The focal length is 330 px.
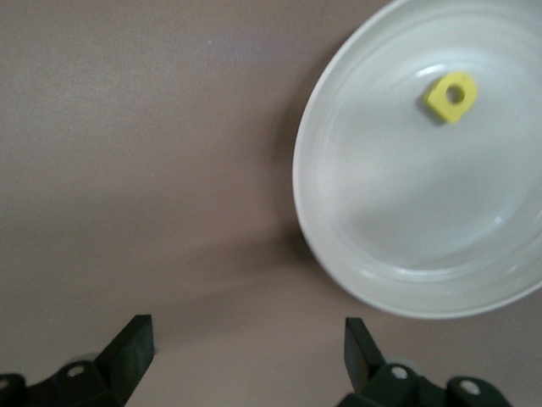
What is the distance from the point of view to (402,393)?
95 millimetres

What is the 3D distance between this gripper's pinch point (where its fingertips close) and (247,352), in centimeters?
10.6

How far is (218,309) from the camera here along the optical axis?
0.794 feet

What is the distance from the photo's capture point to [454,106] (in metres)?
0.188

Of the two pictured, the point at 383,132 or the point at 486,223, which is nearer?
the point at 383,132

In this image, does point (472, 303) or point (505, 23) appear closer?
point (505, 23)

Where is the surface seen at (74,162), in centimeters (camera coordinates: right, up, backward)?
(-12.6, 2.7, -20.7)

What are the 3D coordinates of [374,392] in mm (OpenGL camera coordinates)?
(30, -55, -95)

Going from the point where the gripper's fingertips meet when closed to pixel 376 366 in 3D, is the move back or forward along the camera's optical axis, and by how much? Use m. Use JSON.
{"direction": "back", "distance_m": 0.052}

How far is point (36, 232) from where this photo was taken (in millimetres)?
221

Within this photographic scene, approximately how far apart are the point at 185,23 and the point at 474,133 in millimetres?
184

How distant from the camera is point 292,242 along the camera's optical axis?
0.743 ft

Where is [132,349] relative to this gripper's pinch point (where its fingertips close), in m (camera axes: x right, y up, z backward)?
(-0.044, 0.003, 0.036)

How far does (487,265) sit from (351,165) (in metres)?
0.121

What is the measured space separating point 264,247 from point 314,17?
14.5 centimetres

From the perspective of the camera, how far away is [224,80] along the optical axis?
0.194 m

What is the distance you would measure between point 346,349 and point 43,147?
0.212m

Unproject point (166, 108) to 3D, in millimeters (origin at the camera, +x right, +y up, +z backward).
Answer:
(-65, 58, -198)

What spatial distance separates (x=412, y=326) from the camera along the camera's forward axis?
0.249 meters

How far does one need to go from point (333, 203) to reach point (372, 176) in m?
0.030

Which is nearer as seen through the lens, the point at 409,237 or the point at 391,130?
the point at 391,130

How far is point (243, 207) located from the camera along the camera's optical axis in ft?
0.715

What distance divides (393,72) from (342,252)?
11.2 centimetres

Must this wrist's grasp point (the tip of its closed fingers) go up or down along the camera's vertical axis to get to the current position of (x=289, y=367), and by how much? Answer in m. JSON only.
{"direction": "down", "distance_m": 0.070}

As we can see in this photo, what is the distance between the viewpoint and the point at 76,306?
24.0 cm
